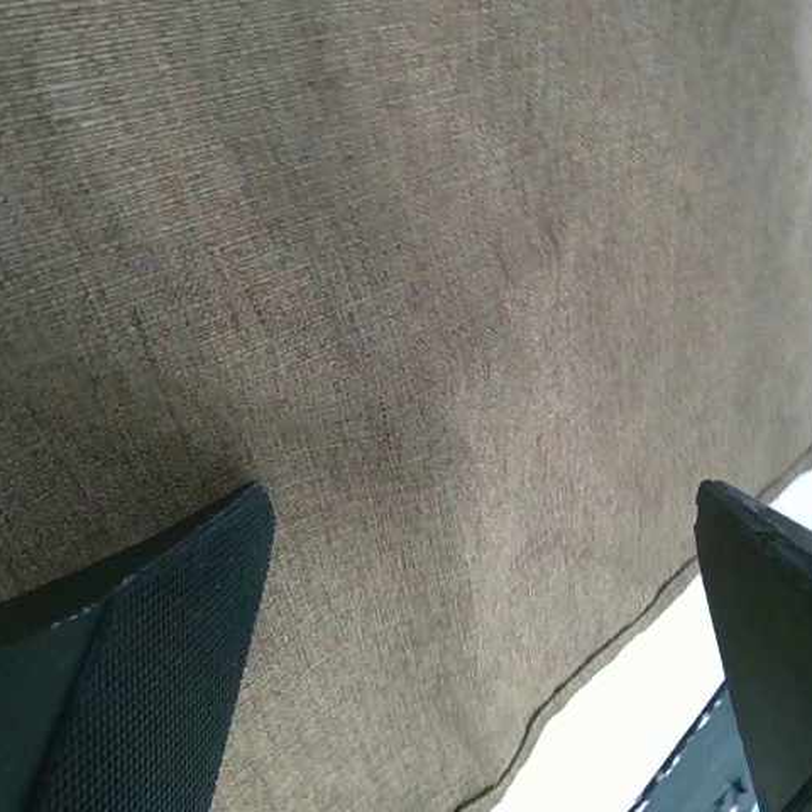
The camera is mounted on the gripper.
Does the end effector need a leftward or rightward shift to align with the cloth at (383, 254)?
To grasp the cloth, the jaws have to slide left.
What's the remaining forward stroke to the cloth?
The forward offset of the cloth from the gripper's fingertips along the gripper's pointing direction is 46 mm.
